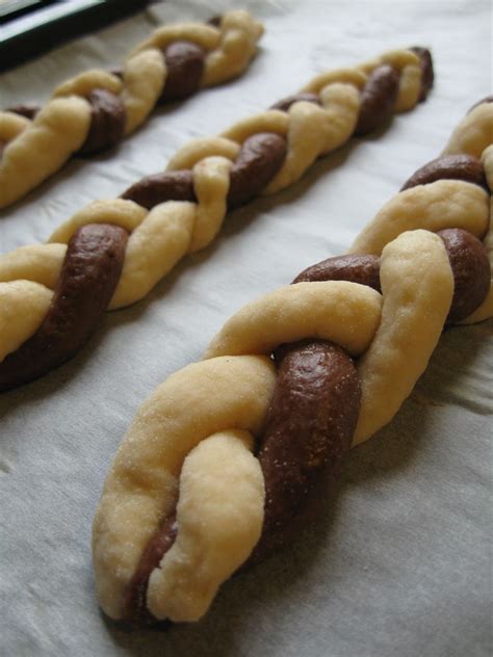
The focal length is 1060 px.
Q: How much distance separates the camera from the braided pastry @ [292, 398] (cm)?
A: Approximately 19.5 cm.
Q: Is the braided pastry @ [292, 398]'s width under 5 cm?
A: Yes
